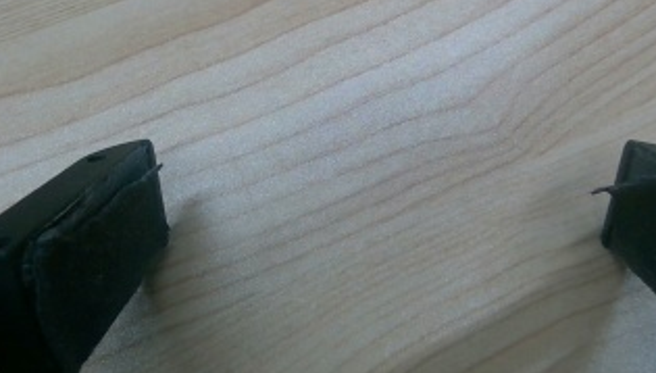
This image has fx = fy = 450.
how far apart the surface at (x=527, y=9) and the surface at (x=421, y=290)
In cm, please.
roughly 7.9 centimetres
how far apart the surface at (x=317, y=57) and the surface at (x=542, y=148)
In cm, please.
roughly 5.8 centimetres
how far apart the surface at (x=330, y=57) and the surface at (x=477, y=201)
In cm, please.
roughly 5.0 centimetres
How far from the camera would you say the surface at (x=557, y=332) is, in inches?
It's roughly 3.5 inches from the lens.
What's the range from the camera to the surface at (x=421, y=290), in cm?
Close to 9.1 centimetres.
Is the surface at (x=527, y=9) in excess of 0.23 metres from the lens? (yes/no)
No
